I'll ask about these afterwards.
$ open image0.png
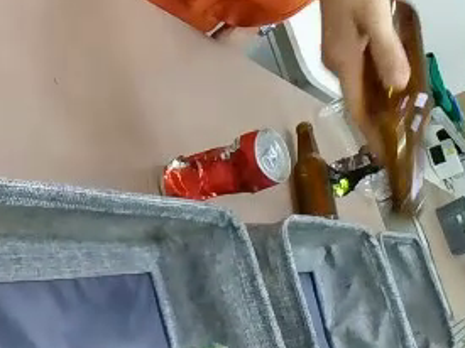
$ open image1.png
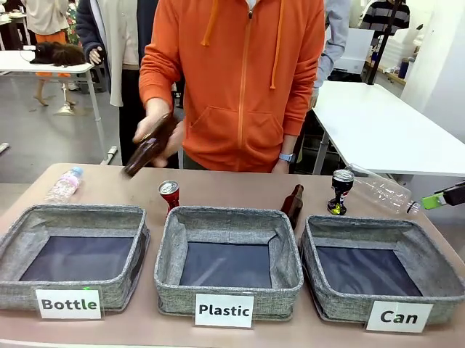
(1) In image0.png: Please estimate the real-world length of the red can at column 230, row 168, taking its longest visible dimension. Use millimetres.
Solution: 126 millimeters
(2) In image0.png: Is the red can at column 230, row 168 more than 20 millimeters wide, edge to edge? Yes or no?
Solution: Yes
